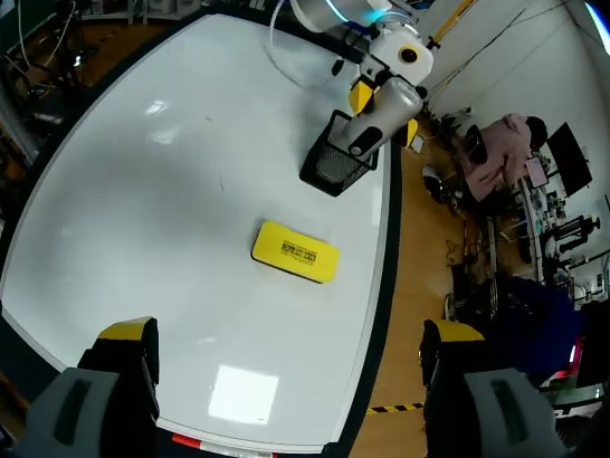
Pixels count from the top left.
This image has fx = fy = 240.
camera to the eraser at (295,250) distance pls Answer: 11.7 inches
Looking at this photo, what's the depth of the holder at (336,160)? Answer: 11.6 inches
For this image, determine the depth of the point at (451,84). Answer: 69.7 inches
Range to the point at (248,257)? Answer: 11.5 inches
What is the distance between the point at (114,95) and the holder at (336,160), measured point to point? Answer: 16.5 inches
